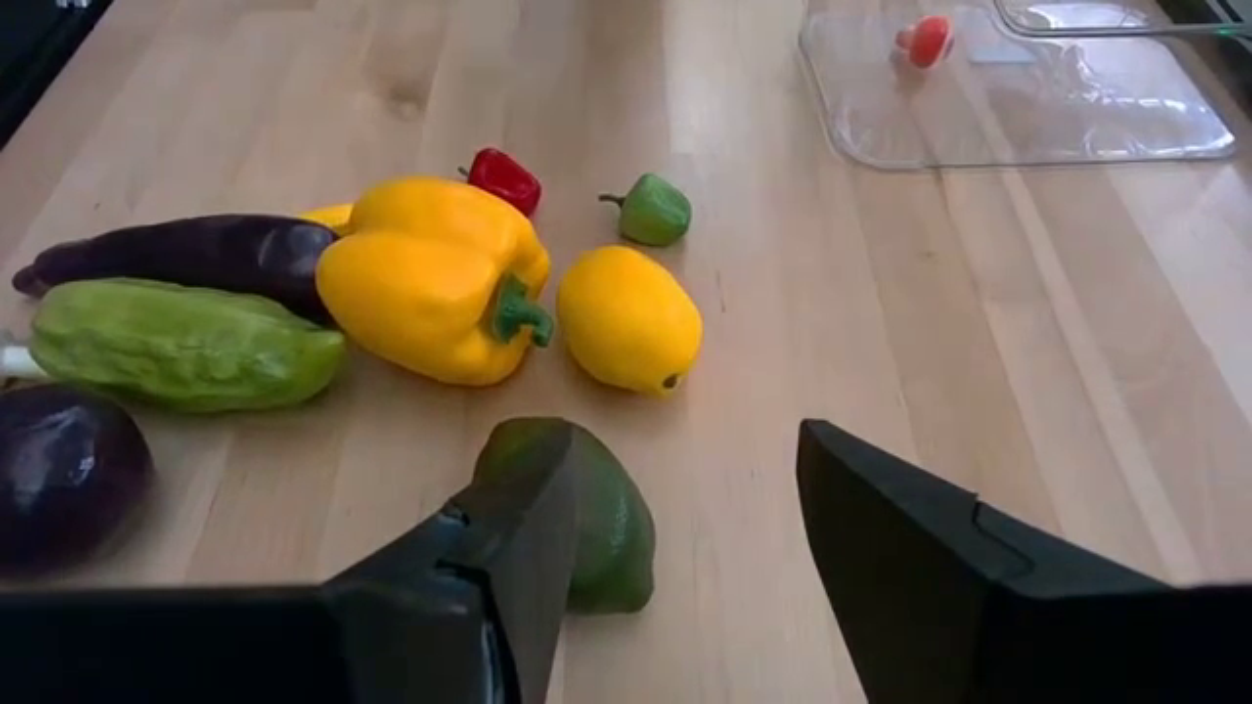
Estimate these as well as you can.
(1) Is the yellow pepper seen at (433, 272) less broad than 43 millimetres?
Solution: no
(2) To put the green avocado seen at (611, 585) at the yellow pepper, which way in the frame must it move? Answer with up or down.
Solution: up
